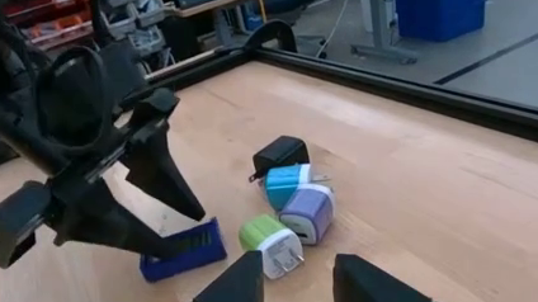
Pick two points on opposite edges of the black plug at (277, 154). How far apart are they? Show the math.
True size ≈ 4.7 cm
Endpoints: (252, 163), (304, 146)
Size in the image = √((304 − 252)² + (163 − 146)²) = 55 px
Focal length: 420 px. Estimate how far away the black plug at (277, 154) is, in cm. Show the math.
Depth = focal length × true size ÷ size in the image = 420 × 4.7 ÷ 55 = 35.9 cm
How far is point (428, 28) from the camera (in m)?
3.056
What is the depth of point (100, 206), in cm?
27.4
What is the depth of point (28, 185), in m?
0.249
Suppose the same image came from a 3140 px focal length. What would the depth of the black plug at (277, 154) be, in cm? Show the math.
Depth = focal length × true size ÷ size in the image = 3140 × 4.7 ÷ 55 = 268.3 cm
